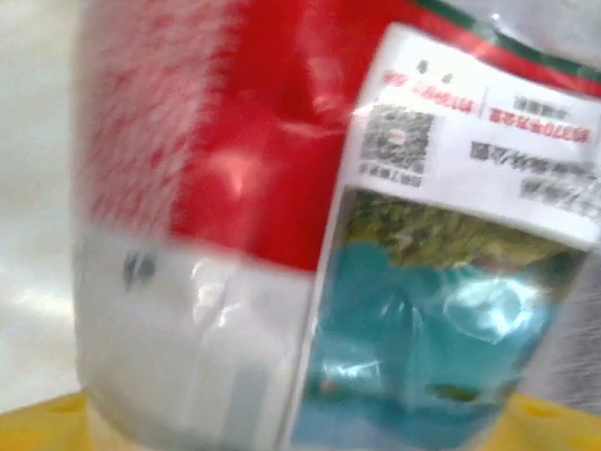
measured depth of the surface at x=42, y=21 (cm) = 29.4
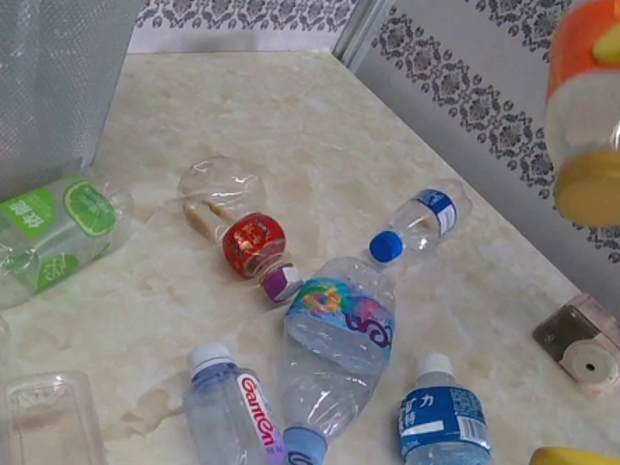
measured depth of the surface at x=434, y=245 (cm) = 62.4
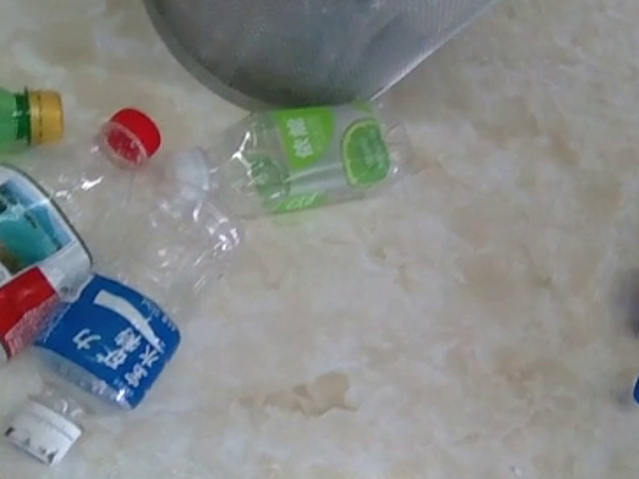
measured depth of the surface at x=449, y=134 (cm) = 56.0
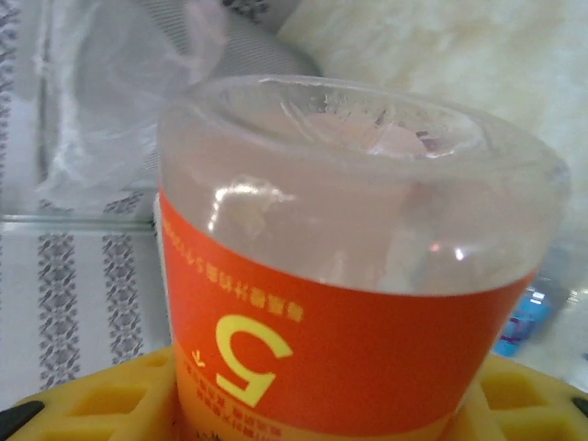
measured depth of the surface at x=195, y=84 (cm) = 30.3
